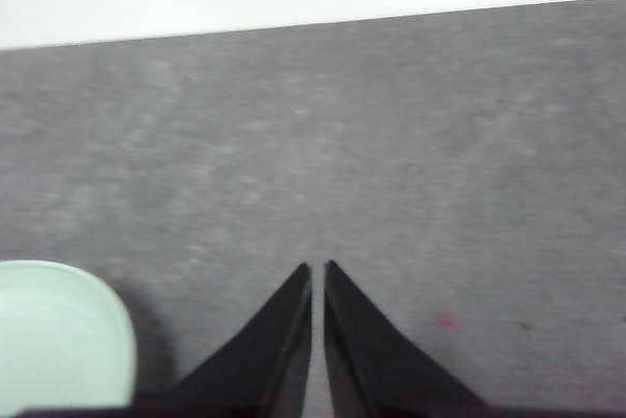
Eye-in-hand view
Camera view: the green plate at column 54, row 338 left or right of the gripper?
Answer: That's left.
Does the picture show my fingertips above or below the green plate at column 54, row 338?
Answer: In the picture, the fingertips are above the green plate at column 54, row 338.
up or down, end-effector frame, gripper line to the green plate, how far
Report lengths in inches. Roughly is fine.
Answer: You need 4 inches down.
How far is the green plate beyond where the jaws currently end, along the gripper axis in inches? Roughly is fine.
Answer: Close to 4 inches.
